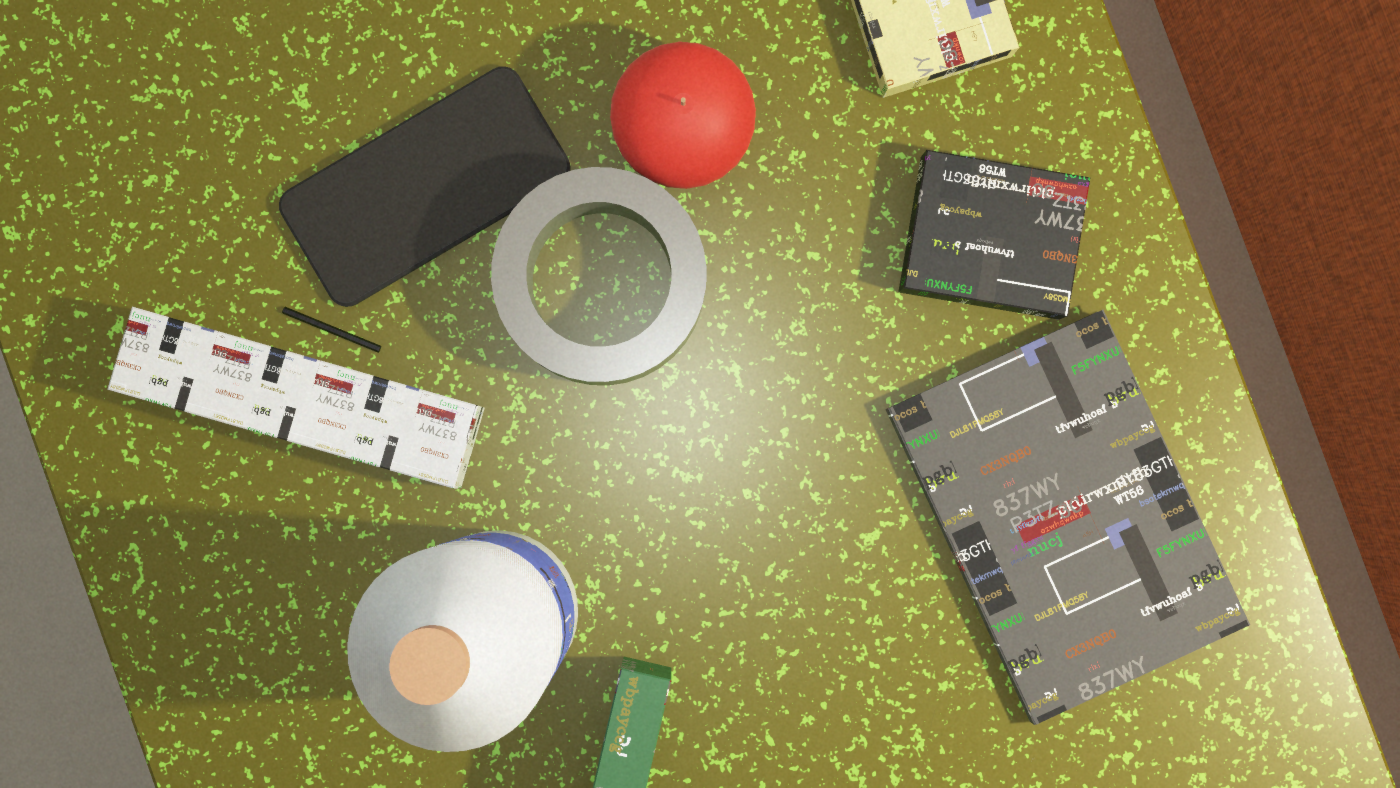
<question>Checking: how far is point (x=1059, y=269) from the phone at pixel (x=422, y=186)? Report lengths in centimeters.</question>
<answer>about 34.6 centimetres</answer>
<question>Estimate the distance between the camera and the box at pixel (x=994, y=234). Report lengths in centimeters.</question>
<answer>about 109.7 centimetres</answer>
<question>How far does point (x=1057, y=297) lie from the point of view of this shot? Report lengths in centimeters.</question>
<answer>about 109.6 centimetres</answer>
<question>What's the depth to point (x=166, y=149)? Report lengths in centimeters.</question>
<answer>about 112.2 centimetres</answer>
